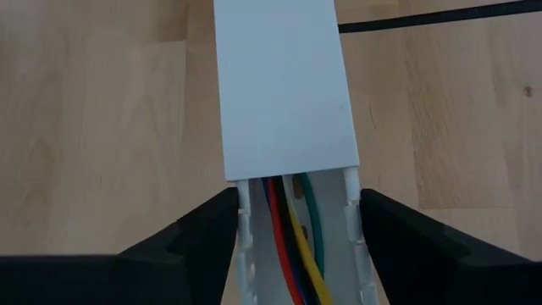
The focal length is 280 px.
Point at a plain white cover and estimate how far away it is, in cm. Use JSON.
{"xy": [289, 135], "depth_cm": 10.3}
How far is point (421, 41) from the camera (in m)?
0.16
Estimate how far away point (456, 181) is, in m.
0.14
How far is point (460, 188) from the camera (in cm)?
14.2
